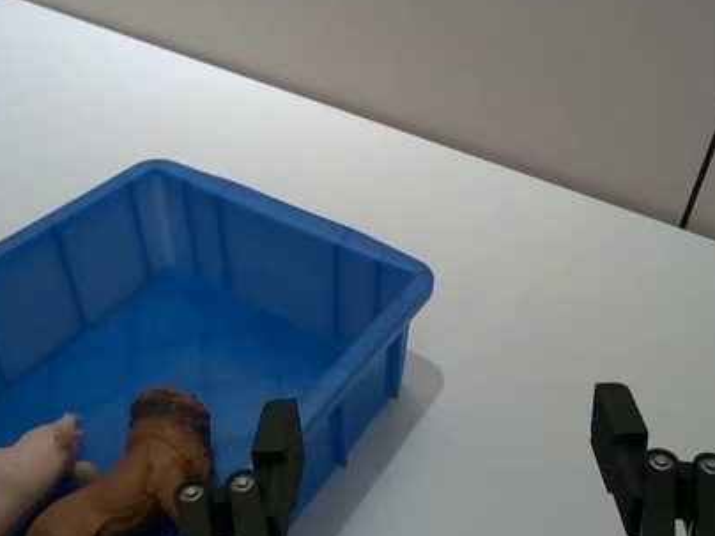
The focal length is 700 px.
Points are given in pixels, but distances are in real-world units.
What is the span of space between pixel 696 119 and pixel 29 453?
411mm

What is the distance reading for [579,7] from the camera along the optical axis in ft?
1.427

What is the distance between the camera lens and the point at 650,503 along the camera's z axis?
14.0 cm

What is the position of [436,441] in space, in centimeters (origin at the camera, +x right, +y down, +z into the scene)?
(3.8, 8.2, 33.2)

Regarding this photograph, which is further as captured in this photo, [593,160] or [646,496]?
[593,160]

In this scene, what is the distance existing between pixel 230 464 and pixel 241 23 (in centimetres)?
41.7

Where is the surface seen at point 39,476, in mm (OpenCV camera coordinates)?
(-122, 80, 286)

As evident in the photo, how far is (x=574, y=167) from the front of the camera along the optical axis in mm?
500

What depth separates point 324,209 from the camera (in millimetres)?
478

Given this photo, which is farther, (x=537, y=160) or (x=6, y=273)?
(x=537, y=160)

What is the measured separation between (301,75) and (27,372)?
34.7cm

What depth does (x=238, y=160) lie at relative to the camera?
52.1 centimetres

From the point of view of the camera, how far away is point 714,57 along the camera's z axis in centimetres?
40.3

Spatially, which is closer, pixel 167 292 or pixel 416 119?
pixel 167 292

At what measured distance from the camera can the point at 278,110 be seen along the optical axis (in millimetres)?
574

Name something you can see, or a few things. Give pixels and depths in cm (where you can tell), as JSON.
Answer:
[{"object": "brown animal toy", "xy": [103, 510], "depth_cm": 26.8}, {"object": "box", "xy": [291, 206]}]

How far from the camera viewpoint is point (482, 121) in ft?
1.720

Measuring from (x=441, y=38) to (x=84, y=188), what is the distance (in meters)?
0.274
